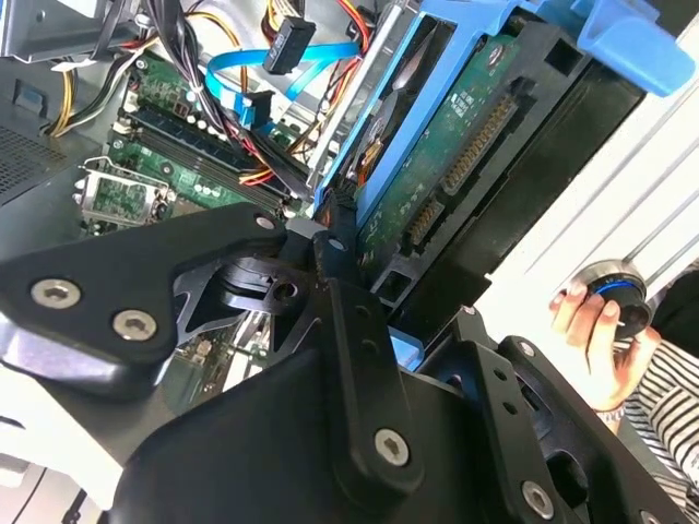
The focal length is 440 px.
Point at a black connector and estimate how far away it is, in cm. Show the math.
Pixel: (297, 32)
Opposite edges: (274, 39), (303, 54)
Size in pixels = √((303 − 274)² + (54 − 39)²) = 33 px
Physical size ≈ 1.4 cm
Depth = focal length × physical size ÷ size in pixels = 440 × 1.4 ÷ 33 = 18.7 cm
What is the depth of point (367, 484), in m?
0.06
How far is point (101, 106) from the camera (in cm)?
34.5
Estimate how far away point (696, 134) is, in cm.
36.5
